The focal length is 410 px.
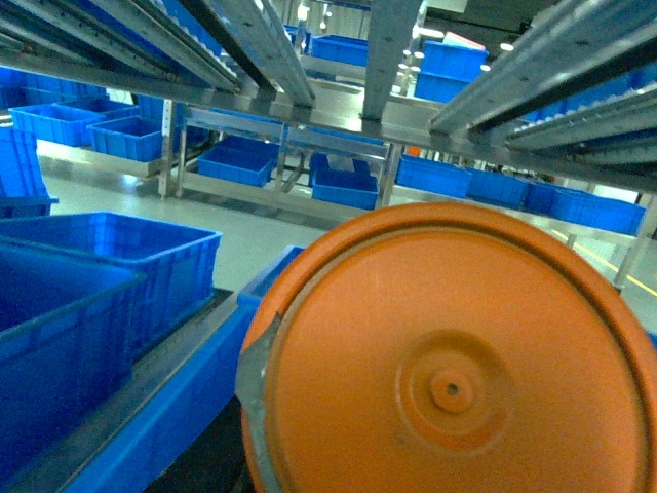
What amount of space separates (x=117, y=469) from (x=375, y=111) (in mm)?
721

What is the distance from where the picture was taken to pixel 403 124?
0.896 meters

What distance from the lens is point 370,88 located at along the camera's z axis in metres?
0.651

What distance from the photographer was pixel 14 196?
36.56 inches

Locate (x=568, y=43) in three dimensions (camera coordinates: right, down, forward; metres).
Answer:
(0.192, -0.177, 0.342)

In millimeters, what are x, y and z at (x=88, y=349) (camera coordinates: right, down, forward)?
(-301, 113, 497)

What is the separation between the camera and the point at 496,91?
528 millimetres

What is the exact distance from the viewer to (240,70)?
0.853 meters

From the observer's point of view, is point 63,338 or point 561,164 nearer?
point 63,338

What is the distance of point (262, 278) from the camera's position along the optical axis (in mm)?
693

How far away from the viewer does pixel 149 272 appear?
2.231 feet

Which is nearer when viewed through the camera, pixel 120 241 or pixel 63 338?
pixel 63 338

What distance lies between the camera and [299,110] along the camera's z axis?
892 mm

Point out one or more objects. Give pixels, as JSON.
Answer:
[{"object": "orange cap", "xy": [452, 371]}]

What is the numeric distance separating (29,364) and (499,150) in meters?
0.868

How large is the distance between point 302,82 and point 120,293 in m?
0.424

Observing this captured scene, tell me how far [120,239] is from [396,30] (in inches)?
36.08

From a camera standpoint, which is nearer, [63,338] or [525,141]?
[63,338]
